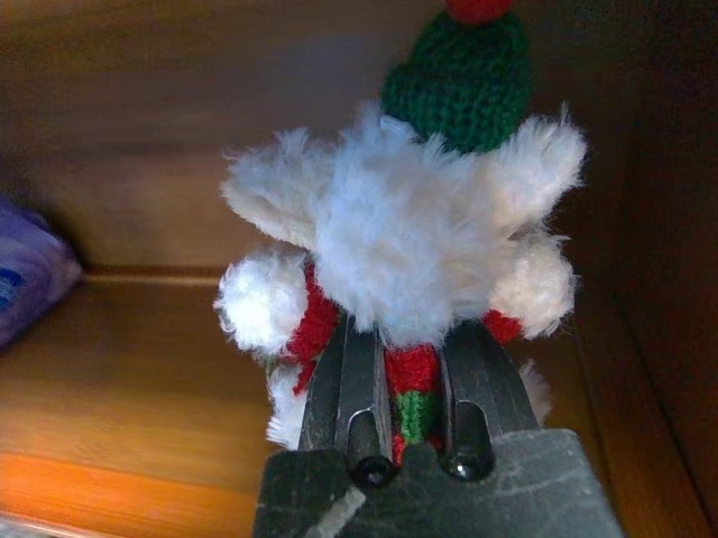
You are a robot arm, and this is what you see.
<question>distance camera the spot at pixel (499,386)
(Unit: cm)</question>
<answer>roughly 7.1 centimetres</answer>
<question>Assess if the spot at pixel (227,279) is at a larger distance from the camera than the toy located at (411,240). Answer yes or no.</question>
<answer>yes</answer>
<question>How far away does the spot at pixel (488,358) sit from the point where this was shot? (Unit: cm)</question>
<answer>roughly 7.4 centimetres</answer>
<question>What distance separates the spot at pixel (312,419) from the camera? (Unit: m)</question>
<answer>roughly 0.072 metres</answer>
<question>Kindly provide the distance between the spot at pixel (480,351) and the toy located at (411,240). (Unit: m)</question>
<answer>roughly 0.022 metres</answer>
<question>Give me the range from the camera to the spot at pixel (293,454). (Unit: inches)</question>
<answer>roughly 2.5 inches</answer>
